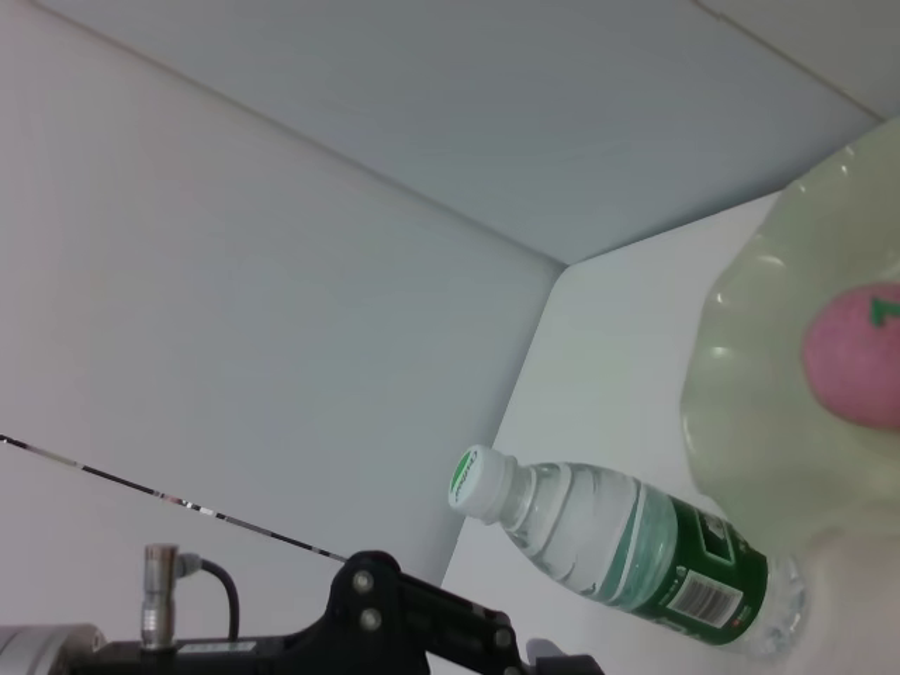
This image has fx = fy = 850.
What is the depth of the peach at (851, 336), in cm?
38.3
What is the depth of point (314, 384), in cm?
81.1
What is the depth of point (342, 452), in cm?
81.9
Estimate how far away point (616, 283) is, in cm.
75.1
